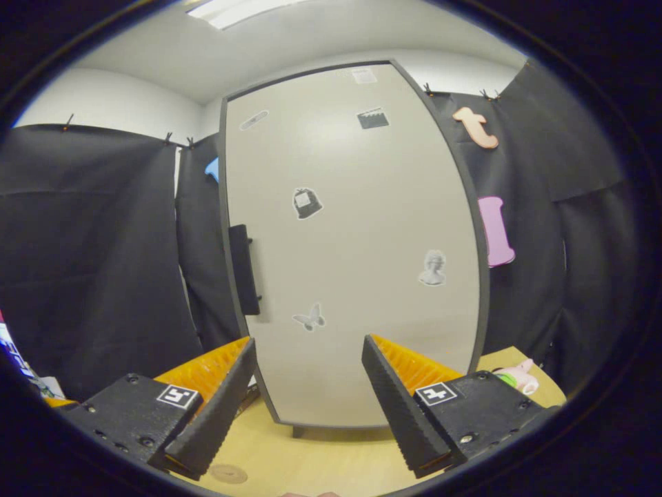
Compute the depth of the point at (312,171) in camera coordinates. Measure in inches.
12.2 inches
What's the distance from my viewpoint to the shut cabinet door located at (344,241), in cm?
29.9 centimetres
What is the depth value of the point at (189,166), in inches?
40.5 inches
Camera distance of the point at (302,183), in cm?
31.3 centimetres
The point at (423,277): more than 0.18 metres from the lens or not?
yes
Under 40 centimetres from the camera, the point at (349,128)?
yes
